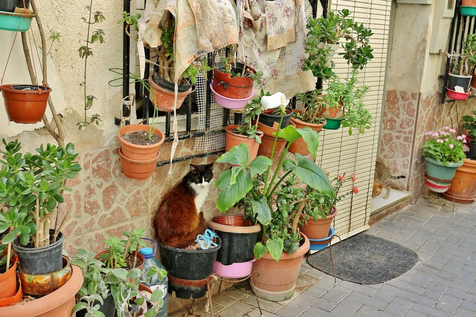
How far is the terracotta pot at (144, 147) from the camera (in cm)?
265.0
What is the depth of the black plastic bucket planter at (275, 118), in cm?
348.4
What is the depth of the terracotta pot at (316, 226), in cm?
412.9
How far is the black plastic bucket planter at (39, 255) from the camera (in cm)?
197.6
